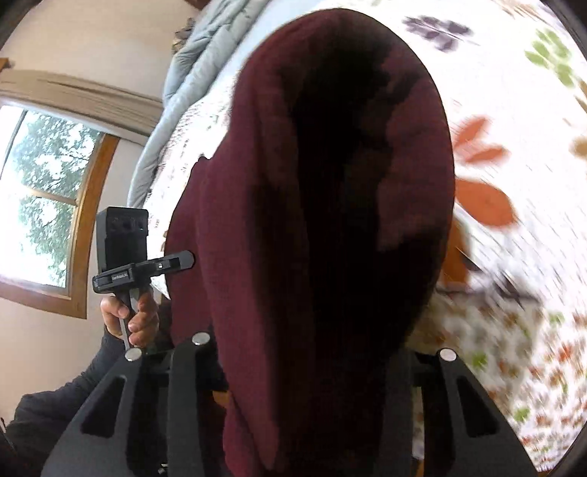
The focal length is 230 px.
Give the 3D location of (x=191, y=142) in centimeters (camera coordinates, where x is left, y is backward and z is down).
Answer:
(38.3, -76.5, -36.3)

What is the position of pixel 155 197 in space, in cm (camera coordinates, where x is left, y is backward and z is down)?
(62.5, -91.7, -18.5)

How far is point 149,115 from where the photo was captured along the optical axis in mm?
1358

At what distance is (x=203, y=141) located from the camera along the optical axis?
2.210 ft

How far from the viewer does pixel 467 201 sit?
5.84 inches

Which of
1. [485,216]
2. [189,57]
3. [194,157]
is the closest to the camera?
[485,216]

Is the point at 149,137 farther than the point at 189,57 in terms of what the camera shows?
Yes

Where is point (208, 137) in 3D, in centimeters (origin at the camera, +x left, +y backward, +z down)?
(27.1, -65.8, -32.1)

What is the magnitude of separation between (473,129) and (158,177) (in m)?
1.20

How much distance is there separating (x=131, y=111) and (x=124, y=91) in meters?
0.20

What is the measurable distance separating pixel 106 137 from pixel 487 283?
2139 mm

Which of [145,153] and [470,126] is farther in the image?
[145,153]

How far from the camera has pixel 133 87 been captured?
4.155 ft

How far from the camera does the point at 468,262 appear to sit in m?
0.14

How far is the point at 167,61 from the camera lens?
1.46 meters

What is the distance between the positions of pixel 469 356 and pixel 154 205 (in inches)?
43.44

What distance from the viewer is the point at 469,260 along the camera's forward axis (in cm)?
14.2

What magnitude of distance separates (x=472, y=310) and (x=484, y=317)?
0.043ft

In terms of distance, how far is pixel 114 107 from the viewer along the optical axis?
113.4cm

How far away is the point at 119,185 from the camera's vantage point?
4.616ft

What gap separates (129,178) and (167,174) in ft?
3.11

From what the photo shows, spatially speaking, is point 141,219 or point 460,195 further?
point 141,219

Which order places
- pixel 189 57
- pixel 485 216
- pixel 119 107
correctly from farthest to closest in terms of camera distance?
1. pixel 119 107
2. pixel 189 57
3. pixel 485 216
